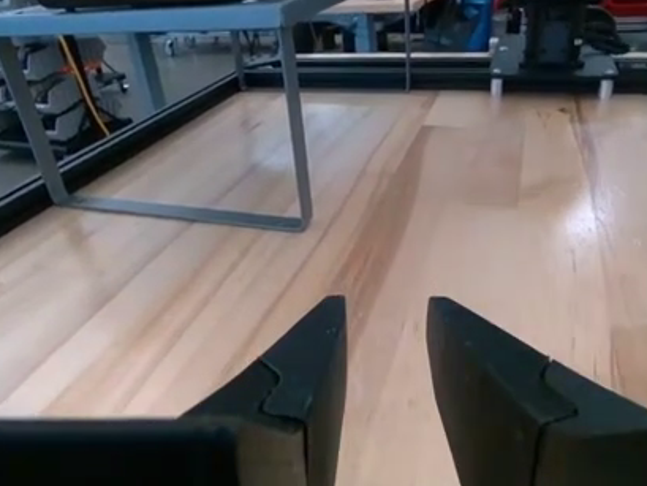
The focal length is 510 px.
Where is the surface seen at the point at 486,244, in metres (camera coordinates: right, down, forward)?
(0.097, 0.001, 0.299)

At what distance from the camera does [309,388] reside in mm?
68

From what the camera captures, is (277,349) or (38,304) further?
(38,304)

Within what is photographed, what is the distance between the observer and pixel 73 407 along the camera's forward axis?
22.5cm

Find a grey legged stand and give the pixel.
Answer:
(173,95)

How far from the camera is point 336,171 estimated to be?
408 mm

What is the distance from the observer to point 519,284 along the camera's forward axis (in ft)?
0.867

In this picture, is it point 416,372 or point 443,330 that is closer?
point 443,330

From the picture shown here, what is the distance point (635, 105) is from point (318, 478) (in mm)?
526

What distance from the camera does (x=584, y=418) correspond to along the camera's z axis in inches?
2.26

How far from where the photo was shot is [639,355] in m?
0.215

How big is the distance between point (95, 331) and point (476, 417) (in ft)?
0.778

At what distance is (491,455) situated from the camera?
0.238 feet

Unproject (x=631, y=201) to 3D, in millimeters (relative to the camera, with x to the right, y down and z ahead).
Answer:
(201, -27, 323)

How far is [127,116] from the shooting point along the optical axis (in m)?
3.007

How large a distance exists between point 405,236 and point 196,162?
22.5 centimetres

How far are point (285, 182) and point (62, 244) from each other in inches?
6.36

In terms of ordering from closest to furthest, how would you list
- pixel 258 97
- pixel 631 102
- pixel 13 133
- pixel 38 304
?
1. pixel 38 304
2. pixel 631 102
3. pixel 258 97
4. pixel 13 133
